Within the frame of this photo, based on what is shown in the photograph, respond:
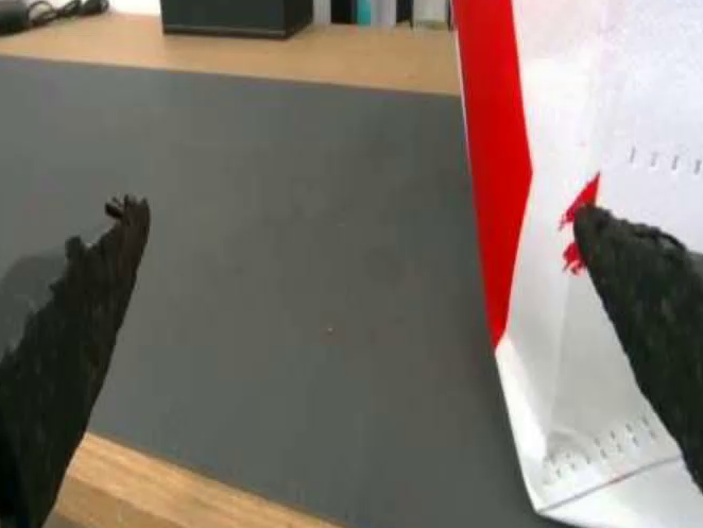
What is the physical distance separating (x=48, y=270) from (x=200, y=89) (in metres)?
0.497

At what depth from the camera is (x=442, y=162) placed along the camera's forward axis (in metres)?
0.408

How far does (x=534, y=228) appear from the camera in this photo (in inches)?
7.21

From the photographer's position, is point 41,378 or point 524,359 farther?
point 524,359

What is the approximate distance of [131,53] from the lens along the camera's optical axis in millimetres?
668

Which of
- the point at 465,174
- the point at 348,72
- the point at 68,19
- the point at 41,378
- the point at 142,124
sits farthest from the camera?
the point at 68,19

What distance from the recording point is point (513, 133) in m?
0.182

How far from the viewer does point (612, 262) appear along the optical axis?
0.113 metres

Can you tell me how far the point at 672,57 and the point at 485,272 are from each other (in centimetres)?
9.2

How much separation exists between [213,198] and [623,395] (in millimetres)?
279

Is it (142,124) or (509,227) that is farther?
(142,124)

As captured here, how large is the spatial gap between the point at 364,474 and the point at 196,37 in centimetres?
66.1

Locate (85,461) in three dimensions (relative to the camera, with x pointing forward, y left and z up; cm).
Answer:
(21.1, 11.0, -6.1)

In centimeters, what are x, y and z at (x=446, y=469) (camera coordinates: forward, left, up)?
(20.7, -3.6, -5.9)

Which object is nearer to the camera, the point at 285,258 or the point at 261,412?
the point at 261,412

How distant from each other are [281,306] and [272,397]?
0.178 feet

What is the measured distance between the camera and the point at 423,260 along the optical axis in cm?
31.0

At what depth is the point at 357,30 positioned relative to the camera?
75.8cm

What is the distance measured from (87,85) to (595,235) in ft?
1.958

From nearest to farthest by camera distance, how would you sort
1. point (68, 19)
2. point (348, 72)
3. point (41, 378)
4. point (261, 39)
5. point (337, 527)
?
point (41, 378)
point (337, 527)
point (348, 72)
point (261, 39)
point (68, 19)

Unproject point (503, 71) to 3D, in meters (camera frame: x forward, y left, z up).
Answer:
(0.180, -0.053, 0.050)

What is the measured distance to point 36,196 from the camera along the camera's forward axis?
0.377m

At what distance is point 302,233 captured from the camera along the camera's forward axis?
1.095 ft
